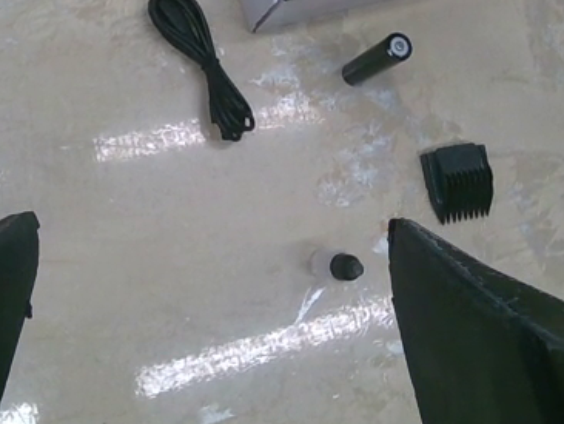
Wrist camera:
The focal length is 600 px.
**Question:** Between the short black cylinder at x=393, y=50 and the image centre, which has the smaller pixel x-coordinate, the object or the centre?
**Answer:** the centre

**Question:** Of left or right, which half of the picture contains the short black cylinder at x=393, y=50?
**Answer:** right

